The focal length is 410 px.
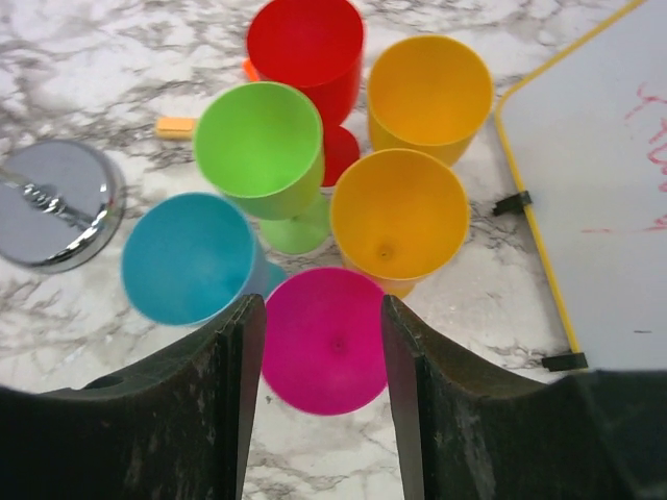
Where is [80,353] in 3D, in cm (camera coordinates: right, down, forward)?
(-25.3, 10.0, 40.0)

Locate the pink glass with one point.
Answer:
(325, 339)

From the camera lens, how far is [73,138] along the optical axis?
0.461 m

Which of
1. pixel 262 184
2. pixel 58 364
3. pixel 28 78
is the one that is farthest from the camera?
pixel 28 78

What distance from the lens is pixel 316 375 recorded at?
0.917 ft

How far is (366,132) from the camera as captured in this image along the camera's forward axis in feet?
1.450

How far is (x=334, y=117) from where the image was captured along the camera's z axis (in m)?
0.313

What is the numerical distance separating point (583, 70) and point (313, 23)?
23.3 cm

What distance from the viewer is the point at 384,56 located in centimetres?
27.3

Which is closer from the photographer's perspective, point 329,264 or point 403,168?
point 403,168

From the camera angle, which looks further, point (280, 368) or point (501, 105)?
point (501, 105)

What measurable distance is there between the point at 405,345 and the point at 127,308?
388 mm

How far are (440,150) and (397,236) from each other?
99 mm

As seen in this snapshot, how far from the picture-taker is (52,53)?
49.2 cm

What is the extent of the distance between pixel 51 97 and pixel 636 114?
598mm

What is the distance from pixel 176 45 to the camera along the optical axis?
48.6cm

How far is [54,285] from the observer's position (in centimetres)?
41.9

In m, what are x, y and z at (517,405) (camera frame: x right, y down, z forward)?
(0.018, 0.015, 0.041)
